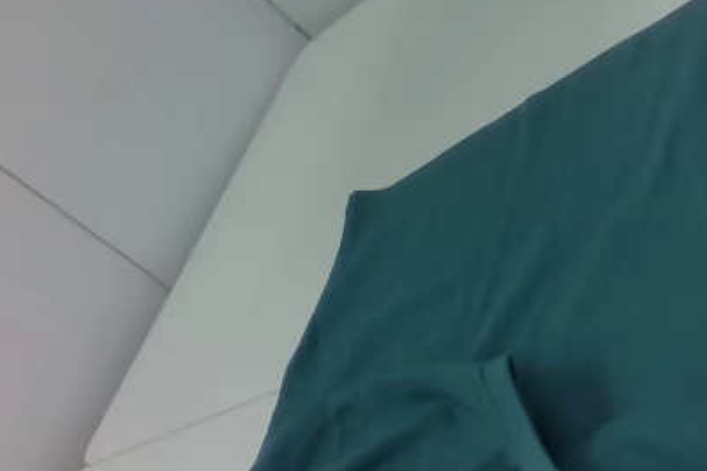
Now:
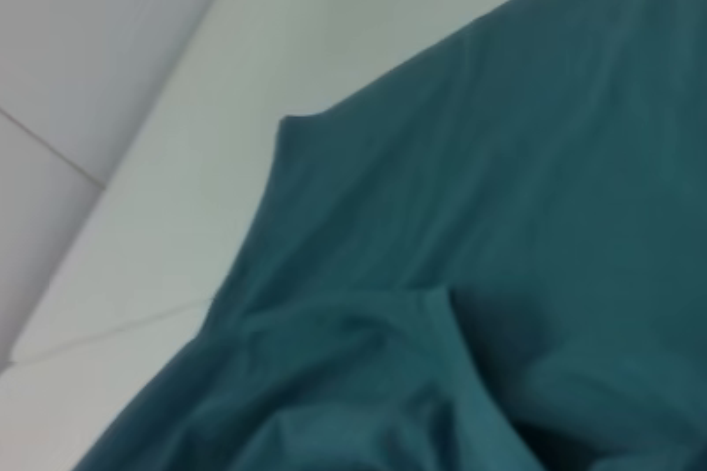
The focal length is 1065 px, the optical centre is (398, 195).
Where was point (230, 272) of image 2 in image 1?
[302, 349]
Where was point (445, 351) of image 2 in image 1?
[510, 421]
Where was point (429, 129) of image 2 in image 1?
[489, 204]
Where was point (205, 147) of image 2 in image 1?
[277, 228]
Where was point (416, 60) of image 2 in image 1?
[476, 138]
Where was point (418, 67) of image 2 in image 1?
[478, 145]
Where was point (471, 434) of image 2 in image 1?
out of view
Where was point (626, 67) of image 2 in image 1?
[678, 138]
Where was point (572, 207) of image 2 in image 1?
[629, 276]
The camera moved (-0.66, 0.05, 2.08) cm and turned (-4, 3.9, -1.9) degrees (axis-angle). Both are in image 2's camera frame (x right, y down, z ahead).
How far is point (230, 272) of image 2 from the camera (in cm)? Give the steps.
Match in image 1: (302, 349)
Lens distortion: small
Without the rotation = (302, 349) rotated by (4, -3.9, 1.9) degrees = (225, 270)
Parallax in x = 225 - 230 = -5 px, too small to triangulate
Estimated depth: about 69.4 cm
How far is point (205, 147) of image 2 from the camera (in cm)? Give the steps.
Match in image 1: (277, 228)
Lens distortion: small
Without the rotation = (277, 228) rotated by (4, -3.9, 1.9) degrees = (203, 148)
Parallax in x = 203 - 205 = -2 px, too small to triangulate
Estimated depth: about 92.1 cm
